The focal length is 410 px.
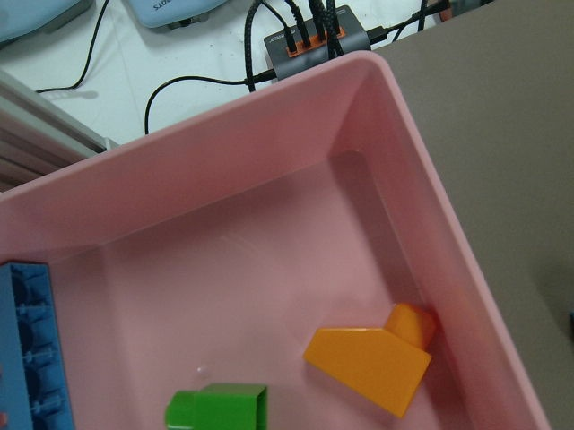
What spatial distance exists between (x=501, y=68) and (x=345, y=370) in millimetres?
233

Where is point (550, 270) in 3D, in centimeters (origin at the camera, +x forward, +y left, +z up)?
(25.9, -16.4, -3.6)

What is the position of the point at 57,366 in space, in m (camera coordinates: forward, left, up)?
(0.288, 0.160, -0.107)

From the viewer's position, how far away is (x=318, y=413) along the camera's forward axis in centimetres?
26.0

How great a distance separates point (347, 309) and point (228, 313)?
0.264 feet

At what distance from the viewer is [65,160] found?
25.9 cm

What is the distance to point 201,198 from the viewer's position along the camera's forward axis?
11.42 inches

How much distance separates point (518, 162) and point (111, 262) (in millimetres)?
293

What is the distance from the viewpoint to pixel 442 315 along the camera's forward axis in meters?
0.240

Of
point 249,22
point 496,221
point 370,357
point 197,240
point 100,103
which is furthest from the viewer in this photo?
point 100,103

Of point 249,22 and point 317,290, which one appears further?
point 249,22

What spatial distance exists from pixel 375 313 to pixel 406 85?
16.3 centimetres

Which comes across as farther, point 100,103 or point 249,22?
point 100,103

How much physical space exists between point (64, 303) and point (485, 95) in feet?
1.105

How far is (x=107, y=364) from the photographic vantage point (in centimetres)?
28.8

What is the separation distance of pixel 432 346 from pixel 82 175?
8.91 inches

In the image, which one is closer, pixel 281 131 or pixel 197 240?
pixel 281 131

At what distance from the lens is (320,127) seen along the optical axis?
0.251 metres

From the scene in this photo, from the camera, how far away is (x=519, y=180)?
0.274m

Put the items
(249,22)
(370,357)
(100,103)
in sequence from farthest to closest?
(100,103), (249,22), (370,357)

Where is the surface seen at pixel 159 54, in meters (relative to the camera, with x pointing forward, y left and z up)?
(0.468, 0.145, 0.180)

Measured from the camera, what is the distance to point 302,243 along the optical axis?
0.285m

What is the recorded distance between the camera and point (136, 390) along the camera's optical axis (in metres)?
0.281
